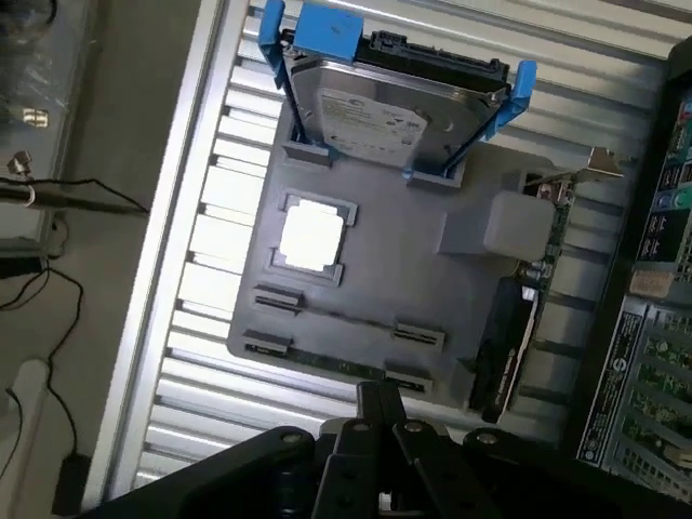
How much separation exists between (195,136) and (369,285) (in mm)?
185

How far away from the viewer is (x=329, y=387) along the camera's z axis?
341 mm

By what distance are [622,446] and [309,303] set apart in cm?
25.4

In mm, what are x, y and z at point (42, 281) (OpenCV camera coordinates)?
(-864, 49, 1203)

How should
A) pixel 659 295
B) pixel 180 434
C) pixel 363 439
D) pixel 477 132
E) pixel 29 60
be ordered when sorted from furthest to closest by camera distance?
pixel 29 60 > pixel 180 434 > pixel 659 295 > pixel 477 132 > pixel 363 439

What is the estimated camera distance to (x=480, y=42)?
335 millimetres

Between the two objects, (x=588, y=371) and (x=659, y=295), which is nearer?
(x=659, y=295)

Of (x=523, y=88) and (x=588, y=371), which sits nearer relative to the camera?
(x=523, y=88)

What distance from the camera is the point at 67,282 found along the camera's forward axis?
119.9 centimetres

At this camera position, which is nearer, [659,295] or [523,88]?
[523,88]

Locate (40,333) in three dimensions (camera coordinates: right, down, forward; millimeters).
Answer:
(-875, 199, 1208)

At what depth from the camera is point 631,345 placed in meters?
0.320

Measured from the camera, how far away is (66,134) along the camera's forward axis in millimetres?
1061

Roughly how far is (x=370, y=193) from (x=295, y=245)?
0.071 meters

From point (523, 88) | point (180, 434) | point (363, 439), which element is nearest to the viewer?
point (363, 439)

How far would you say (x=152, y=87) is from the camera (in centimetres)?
114.0

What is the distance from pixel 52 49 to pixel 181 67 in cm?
29.5

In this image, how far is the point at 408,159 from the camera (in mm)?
292

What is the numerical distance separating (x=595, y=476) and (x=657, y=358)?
0.901 feet

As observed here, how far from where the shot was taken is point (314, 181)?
1.079 feet

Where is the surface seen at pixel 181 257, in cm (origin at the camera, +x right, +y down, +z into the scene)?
(-13.1, -0.5, 33.9)

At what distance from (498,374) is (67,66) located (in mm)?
1227

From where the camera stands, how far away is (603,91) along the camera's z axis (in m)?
0.333
